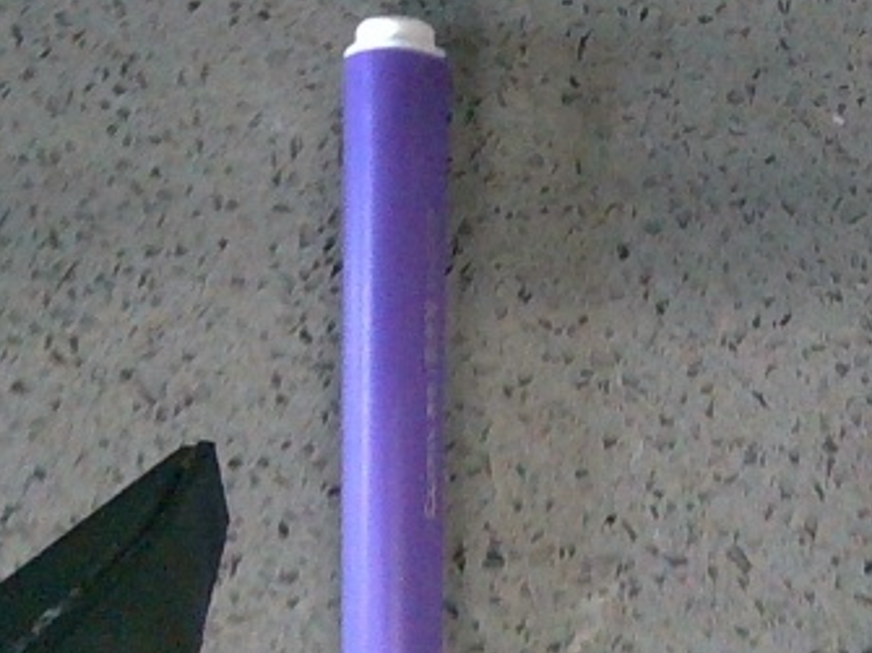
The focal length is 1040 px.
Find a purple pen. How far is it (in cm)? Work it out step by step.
Pixel: (396, 362)
Edge pixels: (343, 447), (442, 447)
Size in the image = 442 - 343 = 99 px
Real size ≈ 1.4 cm
Depth = focal length × real size / size in the image = 1040 × 1.4 / 99 = 14.7 cm
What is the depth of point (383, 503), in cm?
14.9
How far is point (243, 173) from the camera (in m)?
0.164
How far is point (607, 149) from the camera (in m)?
0.165
